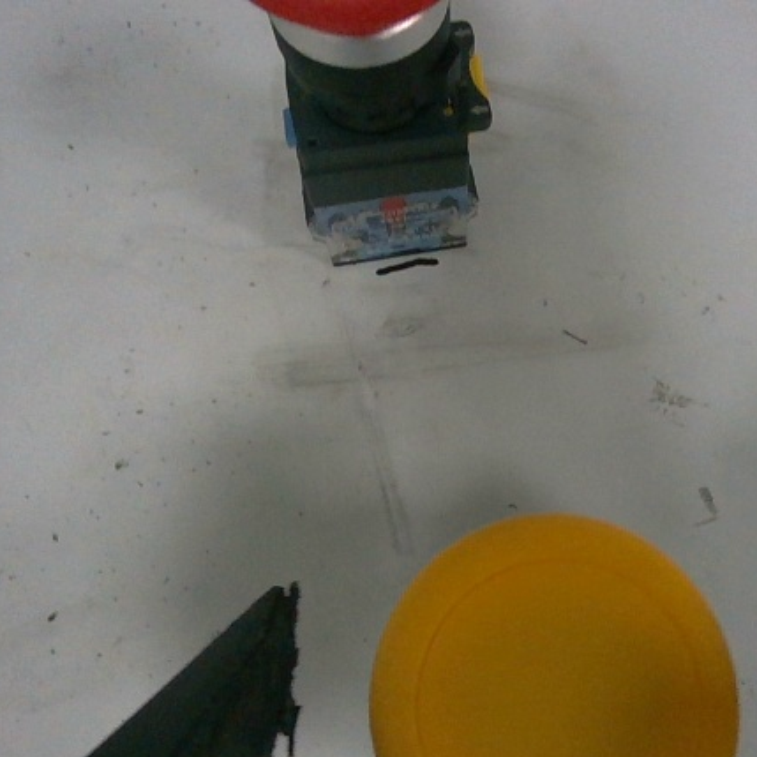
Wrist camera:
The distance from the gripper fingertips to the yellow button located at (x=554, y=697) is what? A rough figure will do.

3 cm.

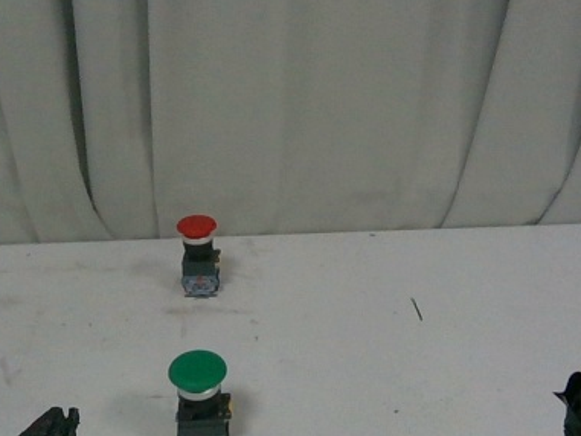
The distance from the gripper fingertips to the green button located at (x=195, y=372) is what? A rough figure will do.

31 cm.

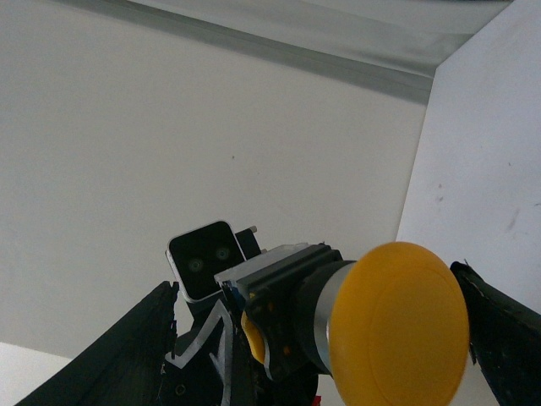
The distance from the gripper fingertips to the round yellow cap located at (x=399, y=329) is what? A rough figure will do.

4 cm.

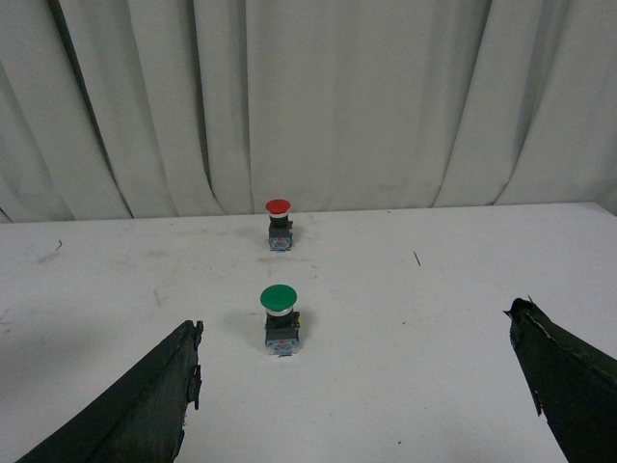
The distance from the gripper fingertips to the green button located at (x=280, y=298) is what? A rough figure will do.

31 cm.

